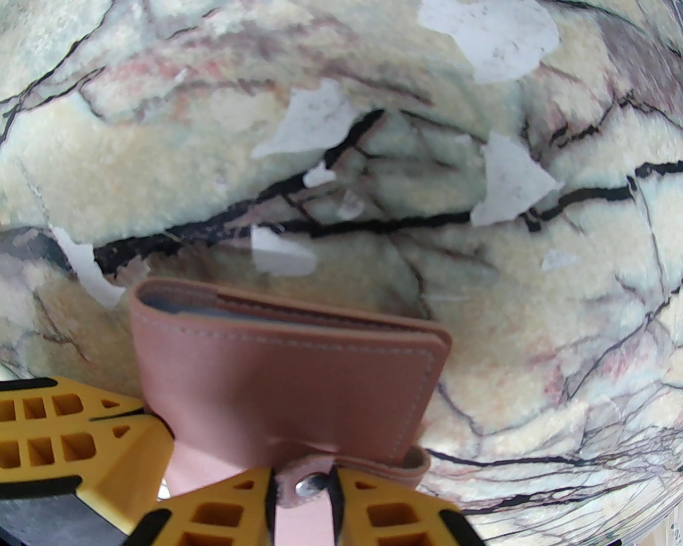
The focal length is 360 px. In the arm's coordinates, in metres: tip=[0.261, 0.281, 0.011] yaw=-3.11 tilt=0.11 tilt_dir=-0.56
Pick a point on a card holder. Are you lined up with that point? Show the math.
Card holder: at (288, 374)
Going straight down, the gripper lands at: (316, 453)
Offset right in the image ≈ -0.006 m
Offset up in the image ≈ 0.031 m
Image right, in the arm's axes = (cos(yaw), sin(yaw)) = (cos(-3.11), sin(-3.11)) = (-1.000, -0.032)
Image up, in the arm's axes = (-sin(yaw), cos(yaw)) = (0.032, -1.000)
Move = offset right × image right + offset up × image up = -0.006 × (-1.000, -0.032) + 0.031 × (0.032, -1.000) = (0.007, -0.031) m
New position = tip + move = (0.261, 0.281) + (0.007, -0.031) = (0.268, 0.250) m
Length of the move = √(0.007² + (-0.031)²) = 0.032 m
Lined up (within 0.02 m)? 0.032 ≥ 0.02, so no
